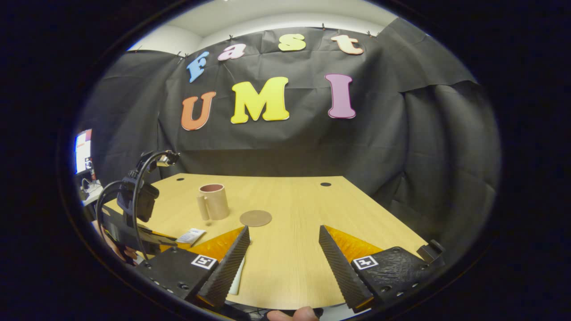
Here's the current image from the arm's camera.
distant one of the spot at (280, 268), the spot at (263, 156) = The spot at (263, 156)
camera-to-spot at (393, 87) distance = 55.5cm
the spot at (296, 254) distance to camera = 22.7cm
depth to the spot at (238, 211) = 40.6cm
